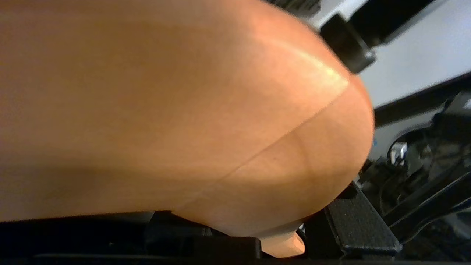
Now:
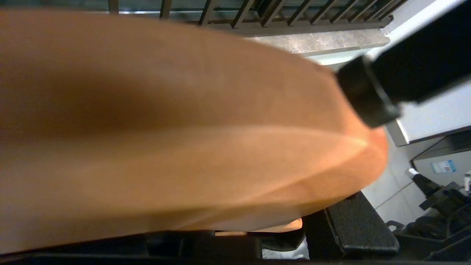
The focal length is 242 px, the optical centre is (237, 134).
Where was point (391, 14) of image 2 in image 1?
[316, 3]
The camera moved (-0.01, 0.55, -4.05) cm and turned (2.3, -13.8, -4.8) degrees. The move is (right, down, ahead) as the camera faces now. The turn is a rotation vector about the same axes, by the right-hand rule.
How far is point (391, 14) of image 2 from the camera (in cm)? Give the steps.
In image 1: (316, 3)
Lens distortion: small
With the camera's turn undone = (316, 3) rotated by (-2.3, 13.8, 4.8) degrees = (397, 10)
Disparity in x = 397 - 391 = 6 px, too small to triangulate
Depth by eye ≈ 122.9 cm
